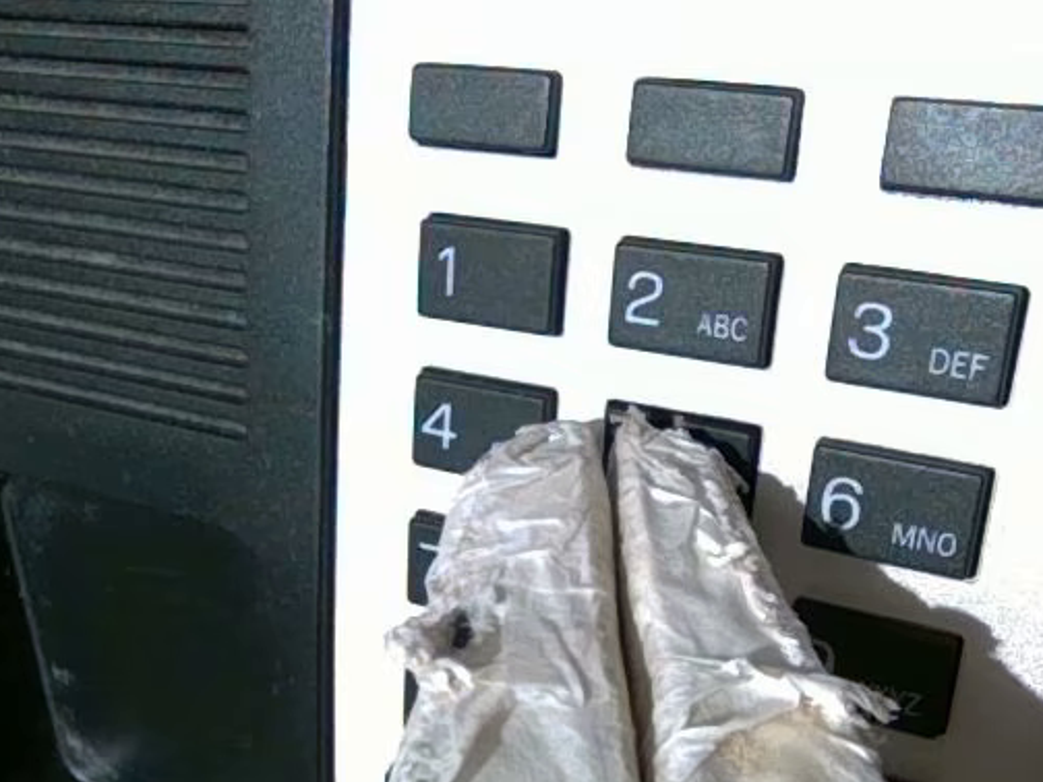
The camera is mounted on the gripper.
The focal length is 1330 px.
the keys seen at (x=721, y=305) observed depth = 116 millimeters
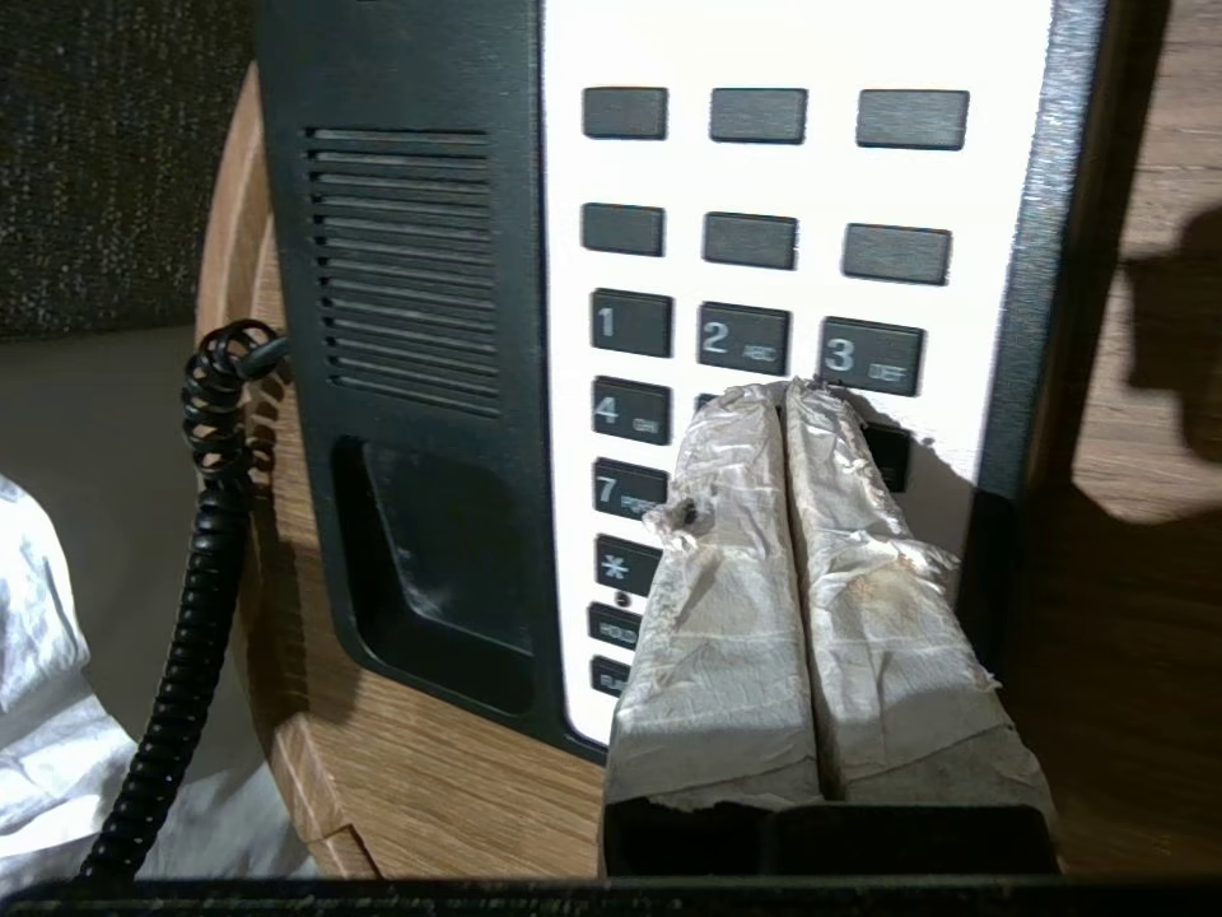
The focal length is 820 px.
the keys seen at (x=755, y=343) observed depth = 126 millimeters
